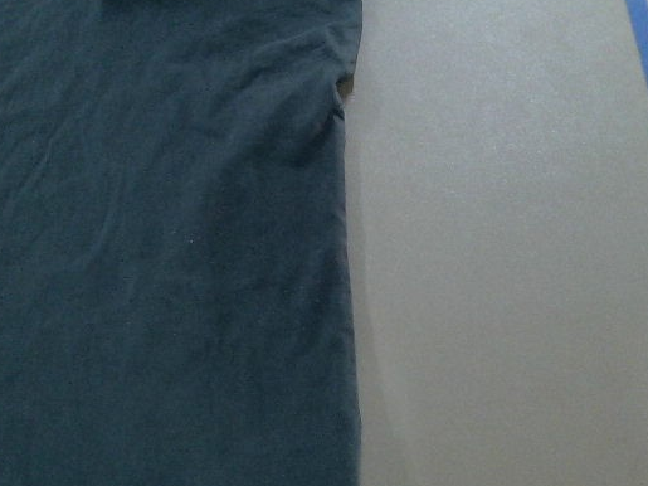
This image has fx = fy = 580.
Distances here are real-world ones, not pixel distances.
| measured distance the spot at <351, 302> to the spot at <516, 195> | 3.6 inches |
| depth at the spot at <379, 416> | 9.9 inches |
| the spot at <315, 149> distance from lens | 11.6 inches |
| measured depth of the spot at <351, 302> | 10.6 inches |
